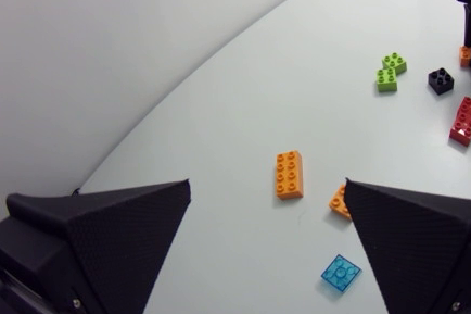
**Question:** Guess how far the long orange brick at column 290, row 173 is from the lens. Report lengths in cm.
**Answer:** 31.8 centimetres

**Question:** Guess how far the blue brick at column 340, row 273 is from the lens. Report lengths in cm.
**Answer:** 21.3 centimetres

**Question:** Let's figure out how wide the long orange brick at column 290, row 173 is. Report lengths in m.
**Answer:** 0.036 metres

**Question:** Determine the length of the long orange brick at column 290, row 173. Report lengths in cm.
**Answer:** 6.5 centimetres

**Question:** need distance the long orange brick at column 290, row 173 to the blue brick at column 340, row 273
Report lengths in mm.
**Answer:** 145 millimetres

